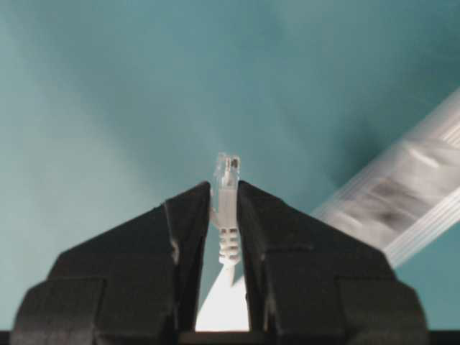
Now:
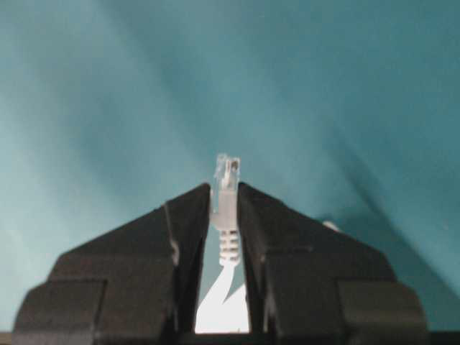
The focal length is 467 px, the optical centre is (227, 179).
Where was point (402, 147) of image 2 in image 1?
out of view
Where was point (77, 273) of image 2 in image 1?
on the gripper
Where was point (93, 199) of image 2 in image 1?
out of view
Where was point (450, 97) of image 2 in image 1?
out of view
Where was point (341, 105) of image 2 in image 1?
out of view
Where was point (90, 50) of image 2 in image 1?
out of view
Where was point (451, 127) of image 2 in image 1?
out of view
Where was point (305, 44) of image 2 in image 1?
out of view
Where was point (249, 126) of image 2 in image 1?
out of view
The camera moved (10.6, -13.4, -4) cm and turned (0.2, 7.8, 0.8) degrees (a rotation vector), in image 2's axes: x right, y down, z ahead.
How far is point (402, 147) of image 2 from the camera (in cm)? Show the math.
Match in image 1: out of view, so can't triangulate
Depth by eye ≈ 21.0 cm
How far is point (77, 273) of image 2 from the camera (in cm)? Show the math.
Match in image 1: it moves with the camera, so can't triangulate
Depth by eye ≈ 7.8 cm
